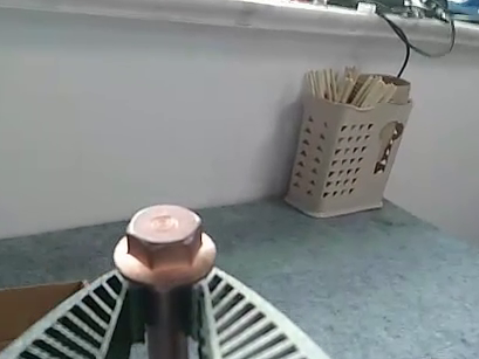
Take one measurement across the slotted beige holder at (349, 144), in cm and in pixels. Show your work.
Physical span ≈ 13.4 cm
Edges: (299, 138), (396, 153)
Span in pixels = √((396 - 299)² + (153 - 138)²) = 98 px
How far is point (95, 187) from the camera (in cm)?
58.4
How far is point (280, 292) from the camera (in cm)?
53.2
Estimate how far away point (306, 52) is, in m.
0.652
